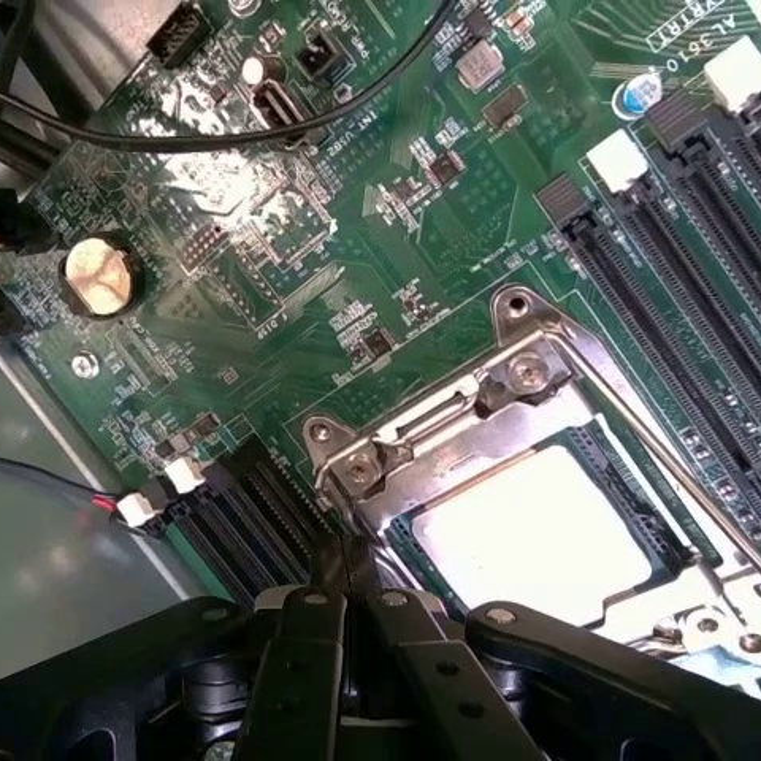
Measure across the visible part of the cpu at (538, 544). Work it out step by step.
Actual size ≈ 4.3 cm
Endpoints: (461, 600), (605, 498)
Size in pixels = sqrt((605 - 461)^2 + (600 - 498)^2) = 176 px
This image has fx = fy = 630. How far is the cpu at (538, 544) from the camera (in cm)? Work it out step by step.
Distance = focal length * actual size / size in pixels = 630 * 4.3 / 176 = 15.4 cm
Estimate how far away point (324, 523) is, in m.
0.169
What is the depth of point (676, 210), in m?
0.119
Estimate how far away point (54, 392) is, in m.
0.186
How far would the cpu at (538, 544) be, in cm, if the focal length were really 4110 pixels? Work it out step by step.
Distance = focal length * actual size / size in pixels = 4110 * 4.3 / 176 = 100.4 cm
